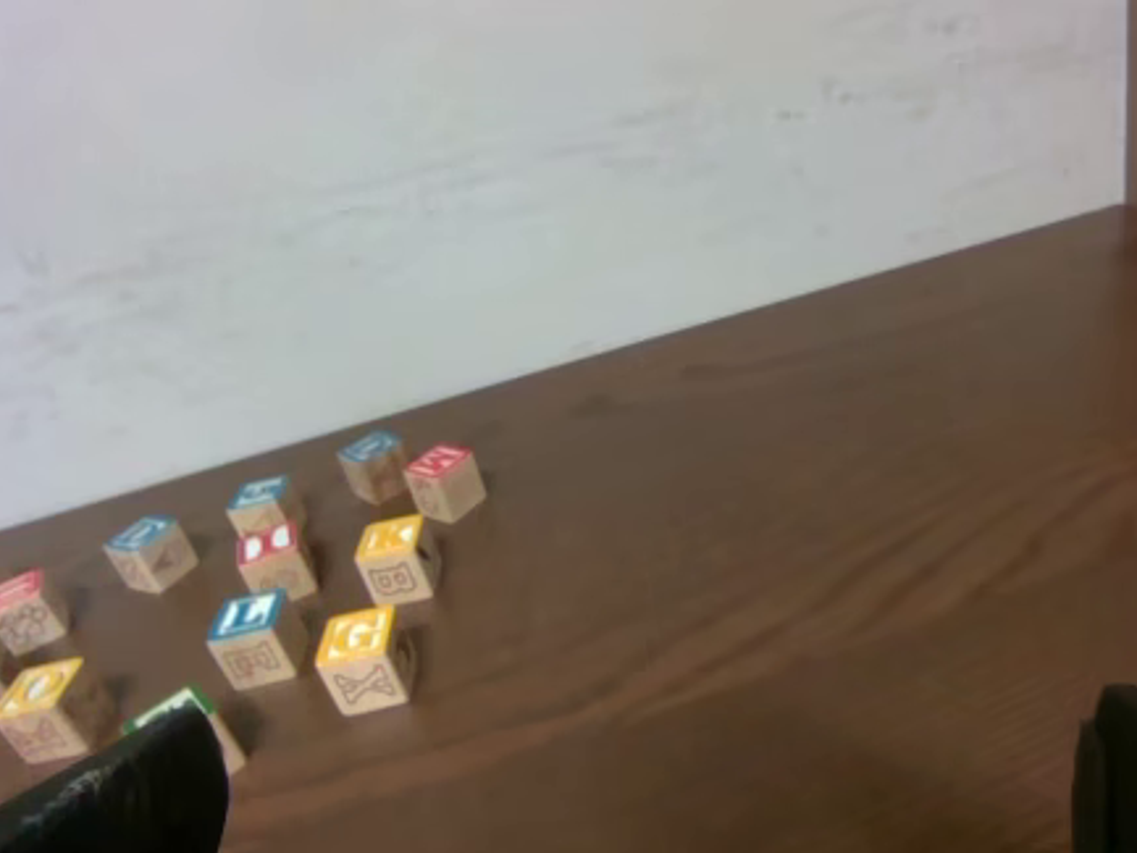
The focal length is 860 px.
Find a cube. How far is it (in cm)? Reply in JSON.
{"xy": [150, 552], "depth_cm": 46.2}
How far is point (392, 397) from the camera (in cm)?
60.9
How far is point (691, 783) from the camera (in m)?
0.294
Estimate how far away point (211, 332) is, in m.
0.559
